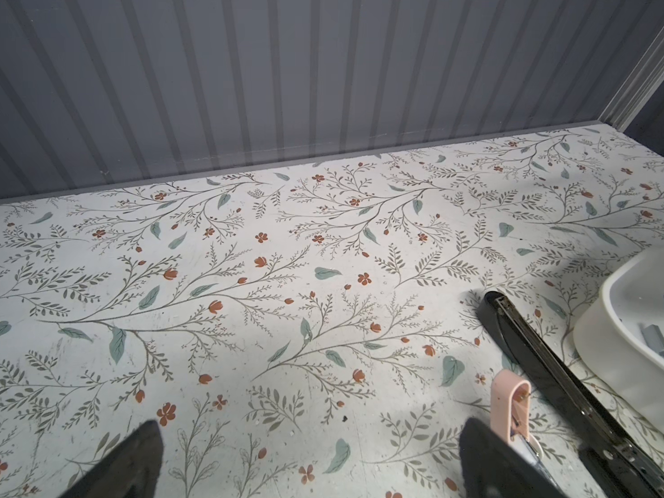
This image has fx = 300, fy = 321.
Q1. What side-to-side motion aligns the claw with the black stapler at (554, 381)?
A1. Best guess: 21.3 centimeters right.

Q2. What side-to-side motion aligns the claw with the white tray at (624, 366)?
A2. Best guess: 27.2 centimeters right.

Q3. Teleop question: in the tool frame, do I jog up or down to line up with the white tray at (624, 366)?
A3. Shift down.

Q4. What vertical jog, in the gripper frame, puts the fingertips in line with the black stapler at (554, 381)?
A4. You'd move 11.3 centimeters down.

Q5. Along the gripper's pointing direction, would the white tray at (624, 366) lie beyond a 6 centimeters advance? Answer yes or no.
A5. yes

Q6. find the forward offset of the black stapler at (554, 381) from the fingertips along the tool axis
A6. Roughly 12.5 centimeters ahead of the tips.

